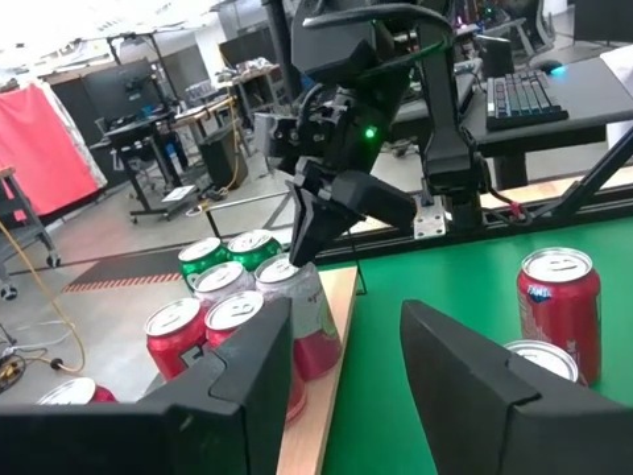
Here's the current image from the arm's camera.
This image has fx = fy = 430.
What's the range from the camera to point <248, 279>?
17in

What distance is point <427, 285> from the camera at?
24in

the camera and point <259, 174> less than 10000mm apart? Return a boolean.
true

